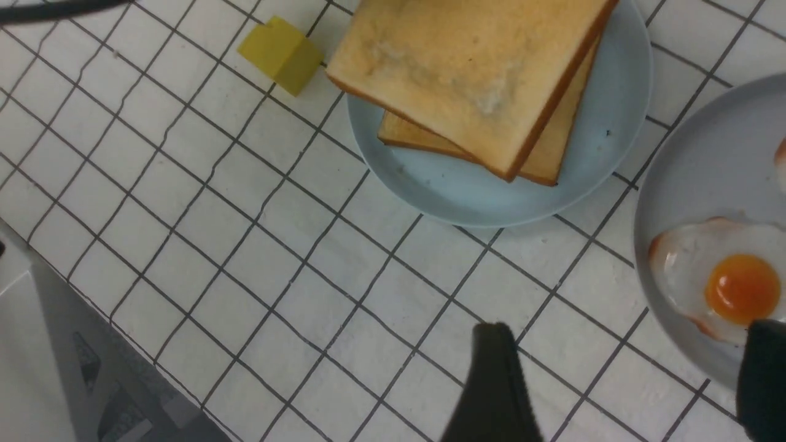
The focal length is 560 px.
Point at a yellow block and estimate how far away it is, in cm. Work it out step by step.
Position in the image: (277, 48)
Endpoints: (265, 73), (299, 31)
Size in the image = √((299 − 265)² + (73 − 31)²) = 54 px
Actual size ≈ 3.6 cm
Distance = focal length × actual size / size in the image = 560 × 3.6 / 54 = 37.3 cm
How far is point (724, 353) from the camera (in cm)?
31.4
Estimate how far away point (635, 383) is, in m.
0.325
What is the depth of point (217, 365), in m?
0.390
